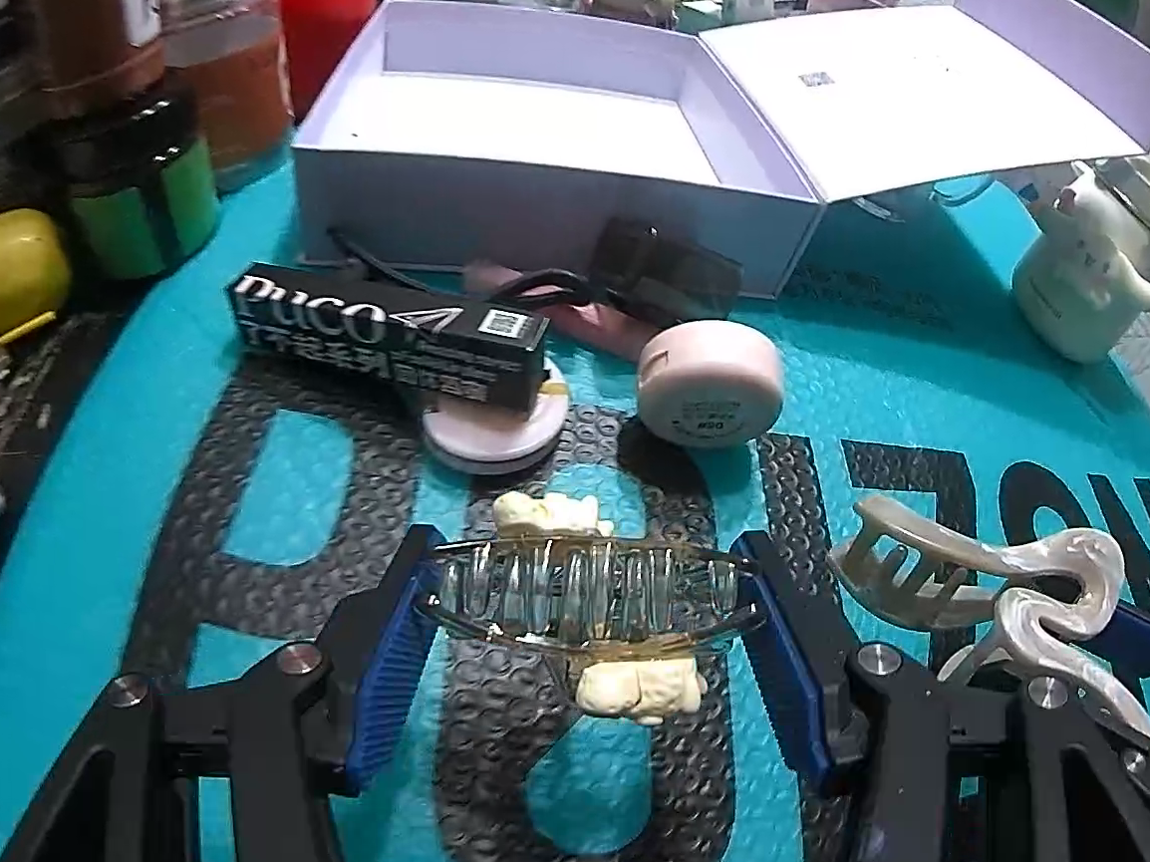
In the depth comparison of the black Puco box near (454, 346) and the white box near (465, 130), the closer one is the black Puco box.
A grasp on the black Puco box near (454, 346) requires a jaw opening of about 3 centimetres.
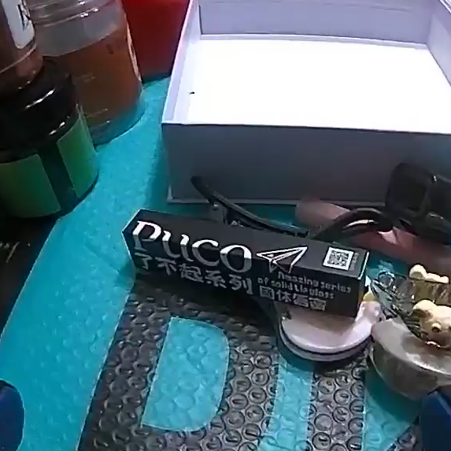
In the depth comparison of the white box near (304, 90) and the black Puco box near (264, 264), the closer one is the black Puco box.
